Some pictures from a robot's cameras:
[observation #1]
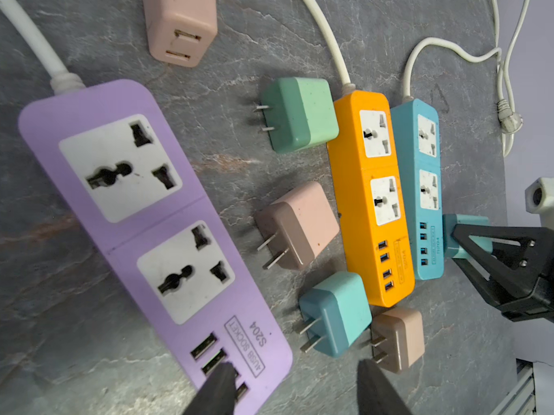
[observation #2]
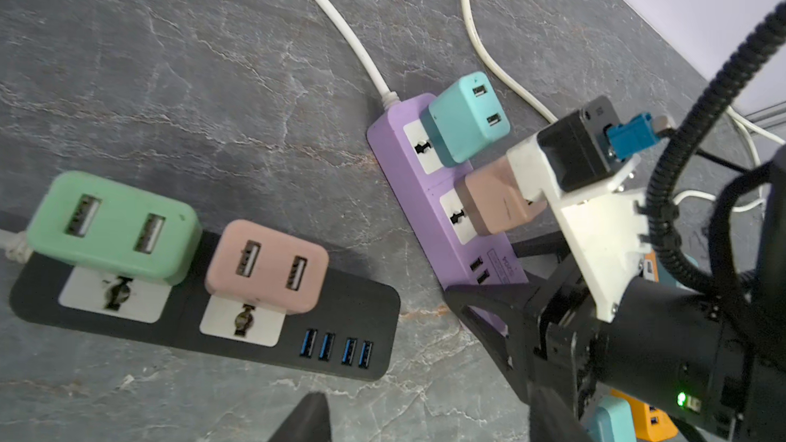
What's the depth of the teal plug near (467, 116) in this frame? Approx. 20.8 cm.
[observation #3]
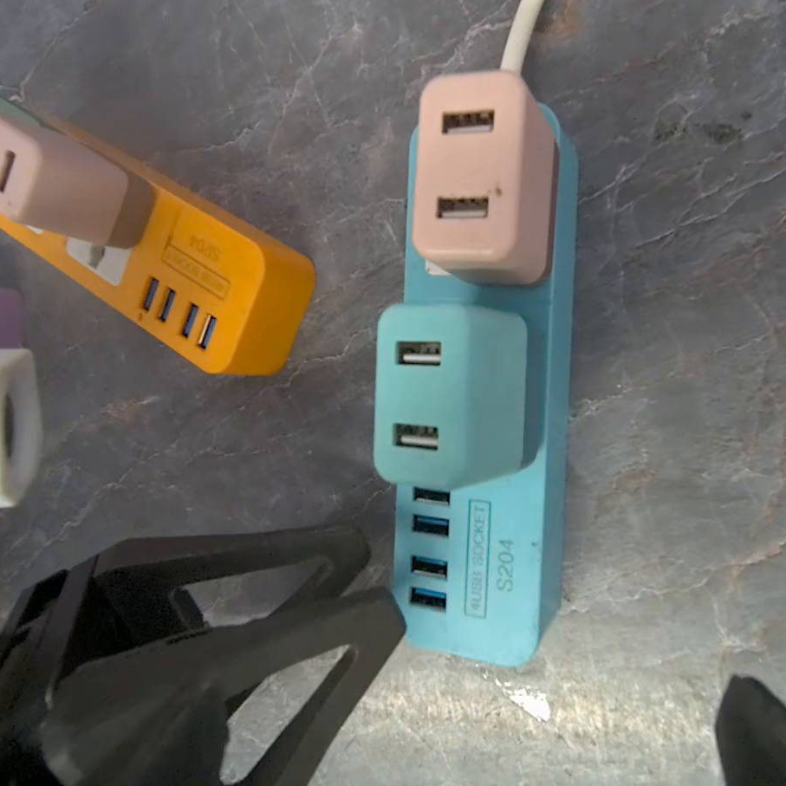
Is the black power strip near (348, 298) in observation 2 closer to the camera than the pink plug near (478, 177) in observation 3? No.
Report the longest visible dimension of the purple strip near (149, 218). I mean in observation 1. Approx. 15.7 cm.
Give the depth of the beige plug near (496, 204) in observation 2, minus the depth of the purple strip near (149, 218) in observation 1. 10.4 cm.
